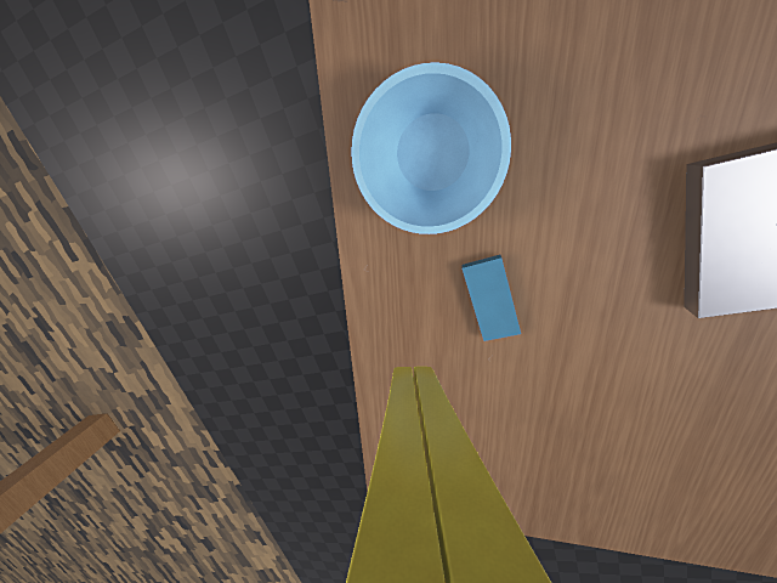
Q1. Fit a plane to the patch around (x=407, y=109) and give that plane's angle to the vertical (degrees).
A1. 31

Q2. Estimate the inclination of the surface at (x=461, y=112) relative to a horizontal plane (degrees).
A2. 58

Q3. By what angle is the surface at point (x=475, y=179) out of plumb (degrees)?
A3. 31

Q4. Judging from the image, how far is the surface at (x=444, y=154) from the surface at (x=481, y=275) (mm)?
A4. 86

